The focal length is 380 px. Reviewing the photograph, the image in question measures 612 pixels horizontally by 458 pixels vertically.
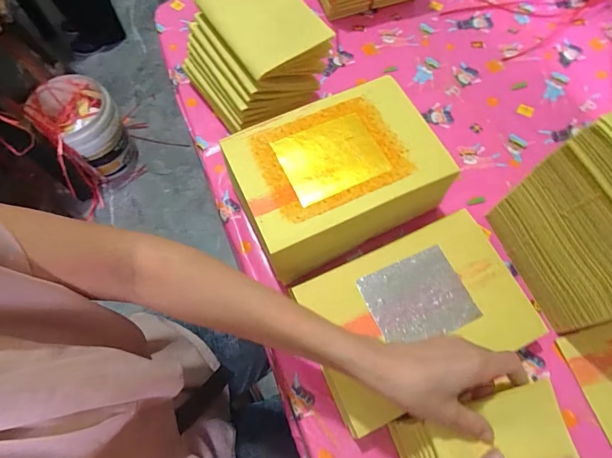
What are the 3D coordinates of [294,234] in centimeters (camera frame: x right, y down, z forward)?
(-1.2, 0.5, 38.2)

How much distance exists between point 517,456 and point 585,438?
0.126m

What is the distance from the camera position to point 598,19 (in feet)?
2.012

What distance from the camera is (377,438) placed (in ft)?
1.286

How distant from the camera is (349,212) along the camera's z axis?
0.391m

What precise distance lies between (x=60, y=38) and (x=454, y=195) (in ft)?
6.041

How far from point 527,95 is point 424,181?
1.008 ft

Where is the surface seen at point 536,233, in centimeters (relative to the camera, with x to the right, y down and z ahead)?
(25.5, 0.5, 41.6)

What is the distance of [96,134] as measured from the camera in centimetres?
118.5

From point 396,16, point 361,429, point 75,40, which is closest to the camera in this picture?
point 361,429

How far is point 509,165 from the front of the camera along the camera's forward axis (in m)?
0.521

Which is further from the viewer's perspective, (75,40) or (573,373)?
(75,40)

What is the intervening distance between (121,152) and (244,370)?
1.029 metres

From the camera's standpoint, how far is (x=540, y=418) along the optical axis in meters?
0.333

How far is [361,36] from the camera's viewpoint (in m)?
0.609

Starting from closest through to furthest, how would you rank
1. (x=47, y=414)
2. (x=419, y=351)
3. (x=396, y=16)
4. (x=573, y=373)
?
(x=47, y=414) < (x=419, y=351) < (x=573, y=373) < (x=396, y=16)

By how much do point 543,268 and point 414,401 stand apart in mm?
234

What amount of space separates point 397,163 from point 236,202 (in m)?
0.214

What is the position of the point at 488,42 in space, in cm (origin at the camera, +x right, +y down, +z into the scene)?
(29.4, -30.2, 60.9)

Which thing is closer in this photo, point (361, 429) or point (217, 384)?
point (361, 429)

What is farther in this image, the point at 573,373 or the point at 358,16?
the point at 358,16

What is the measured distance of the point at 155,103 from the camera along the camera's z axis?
1480mm

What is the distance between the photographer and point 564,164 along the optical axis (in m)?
0.355
